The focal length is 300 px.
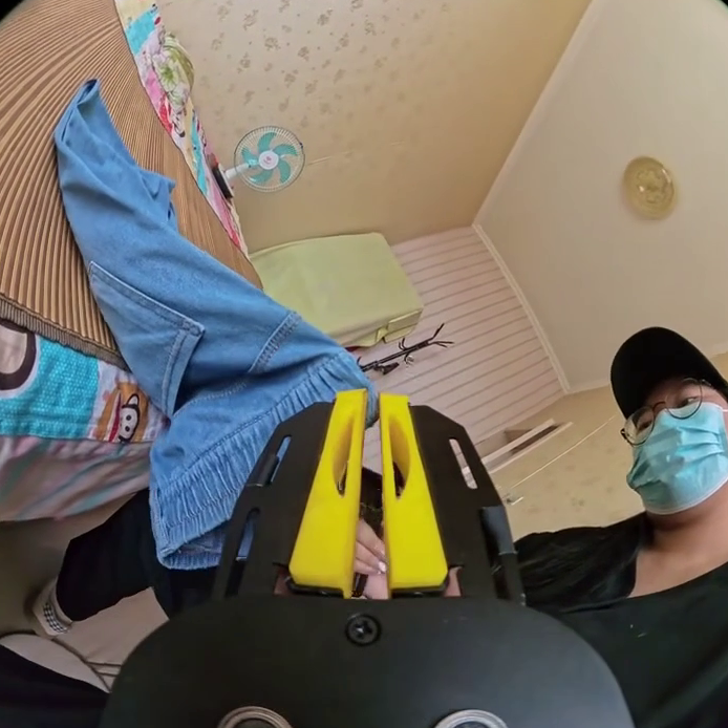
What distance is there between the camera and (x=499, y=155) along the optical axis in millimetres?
2294

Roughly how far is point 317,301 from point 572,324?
245.7 centimetres

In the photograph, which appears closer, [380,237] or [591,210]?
[591,210]

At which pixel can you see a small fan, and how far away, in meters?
[268, 158], 1.354 meters

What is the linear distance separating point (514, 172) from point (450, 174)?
0.667 metres

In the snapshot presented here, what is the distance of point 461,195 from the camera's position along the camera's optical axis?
2.719 m

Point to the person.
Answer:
(698, 557)

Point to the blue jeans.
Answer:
(184, 326)

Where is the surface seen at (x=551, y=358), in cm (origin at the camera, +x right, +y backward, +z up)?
(209.7, -293.9, 11.1)

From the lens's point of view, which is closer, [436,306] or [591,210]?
[591,210]

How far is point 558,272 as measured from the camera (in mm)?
2449

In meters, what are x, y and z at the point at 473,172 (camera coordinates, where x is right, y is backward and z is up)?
(1.017, -2.443, 1.876)

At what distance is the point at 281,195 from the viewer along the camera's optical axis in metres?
1.944

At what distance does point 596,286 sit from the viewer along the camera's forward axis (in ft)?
6.806

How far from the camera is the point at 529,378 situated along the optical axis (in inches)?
111.52

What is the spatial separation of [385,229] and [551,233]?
1.599 meters

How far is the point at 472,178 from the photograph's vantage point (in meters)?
2.520

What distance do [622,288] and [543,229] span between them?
3.158 feet

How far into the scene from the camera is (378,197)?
237.2 cm
